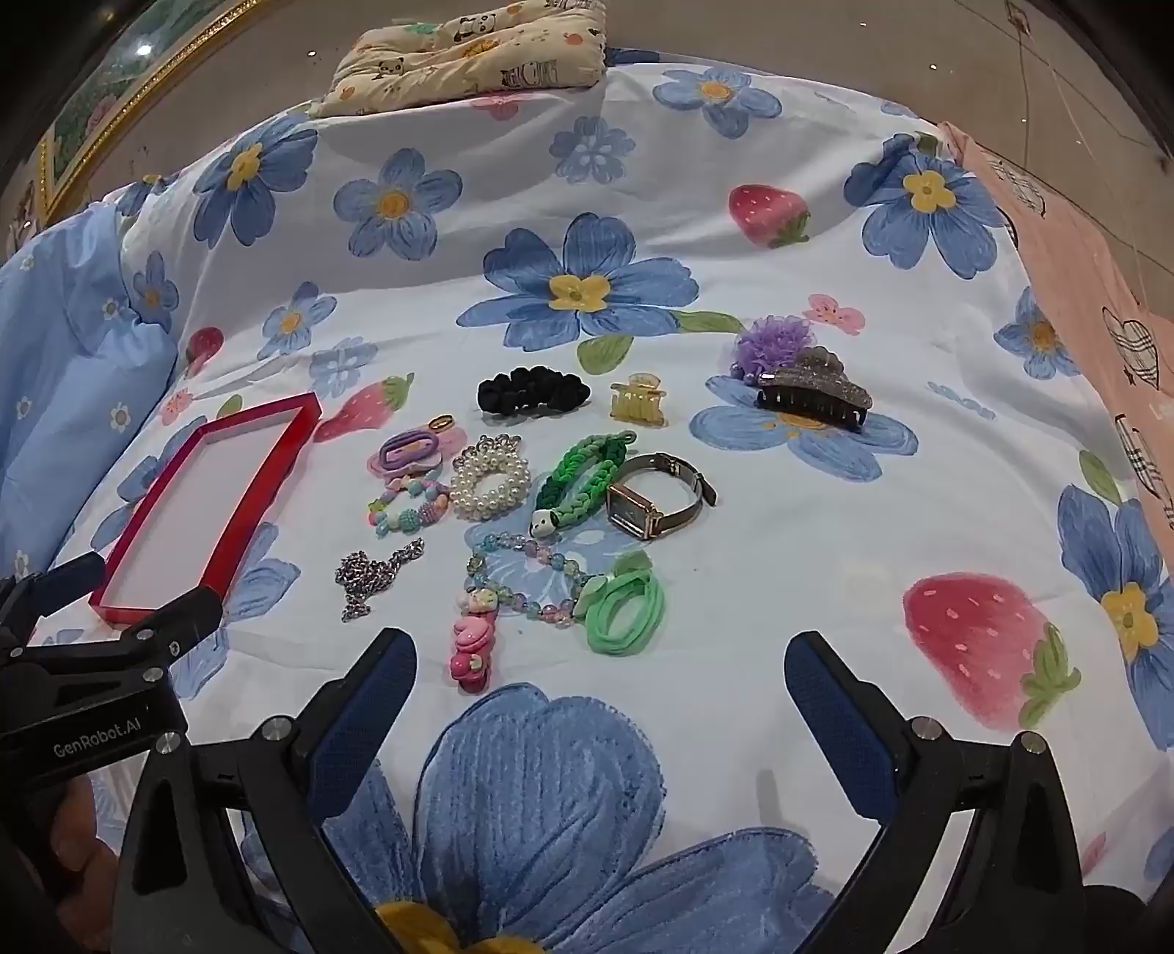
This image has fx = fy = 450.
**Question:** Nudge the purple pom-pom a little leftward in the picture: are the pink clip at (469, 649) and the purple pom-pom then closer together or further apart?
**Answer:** closer together

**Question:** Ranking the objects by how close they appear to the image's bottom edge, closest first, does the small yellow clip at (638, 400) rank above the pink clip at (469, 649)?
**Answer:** no

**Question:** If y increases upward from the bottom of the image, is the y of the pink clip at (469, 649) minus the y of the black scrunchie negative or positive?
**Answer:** negative

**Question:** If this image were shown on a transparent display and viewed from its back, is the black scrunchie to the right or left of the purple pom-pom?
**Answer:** right

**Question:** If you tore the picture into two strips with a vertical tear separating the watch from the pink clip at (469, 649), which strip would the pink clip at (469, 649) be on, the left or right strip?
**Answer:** left

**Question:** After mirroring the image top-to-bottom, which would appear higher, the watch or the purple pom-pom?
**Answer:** the watch

